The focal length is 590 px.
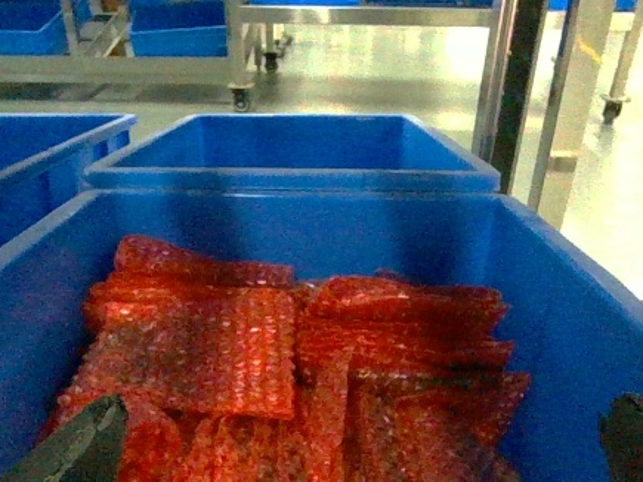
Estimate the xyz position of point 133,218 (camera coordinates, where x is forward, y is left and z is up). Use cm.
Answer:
(49.2, 15.6, 1.9)

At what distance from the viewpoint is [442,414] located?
38.1cm

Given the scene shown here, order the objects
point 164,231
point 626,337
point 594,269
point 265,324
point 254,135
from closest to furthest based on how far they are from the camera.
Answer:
1. point 626,337
2. point 594,269
3. point 265,324
4. point 164,231
5. point 254,135

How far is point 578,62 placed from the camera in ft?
2.347

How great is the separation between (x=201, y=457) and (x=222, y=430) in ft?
0.079

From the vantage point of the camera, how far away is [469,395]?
38.3 centimetres

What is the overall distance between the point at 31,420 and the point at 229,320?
0.446 feet

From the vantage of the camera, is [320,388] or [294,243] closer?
[320,388]

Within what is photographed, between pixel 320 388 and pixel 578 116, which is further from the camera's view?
pixel 578 116

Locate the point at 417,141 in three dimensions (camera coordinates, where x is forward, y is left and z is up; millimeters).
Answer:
(819, -129, 134)

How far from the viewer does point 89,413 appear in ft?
0.291

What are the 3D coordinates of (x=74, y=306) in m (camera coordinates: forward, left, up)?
(0.411, 0.174, -0.046)

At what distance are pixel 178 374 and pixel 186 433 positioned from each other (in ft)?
0.168

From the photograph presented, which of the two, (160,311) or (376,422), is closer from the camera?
(376,422)

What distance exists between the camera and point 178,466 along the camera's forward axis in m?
0.286

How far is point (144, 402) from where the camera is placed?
0.314m

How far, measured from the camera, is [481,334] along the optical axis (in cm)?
41.8

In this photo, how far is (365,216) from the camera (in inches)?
19.72

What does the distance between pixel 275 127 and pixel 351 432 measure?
657 mm

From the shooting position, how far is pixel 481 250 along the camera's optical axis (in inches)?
19.65

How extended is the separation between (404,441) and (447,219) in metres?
0.215

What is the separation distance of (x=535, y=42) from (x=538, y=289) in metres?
0.428

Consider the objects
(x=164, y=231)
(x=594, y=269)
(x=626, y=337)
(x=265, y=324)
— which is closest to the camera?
(x=626, y=337)
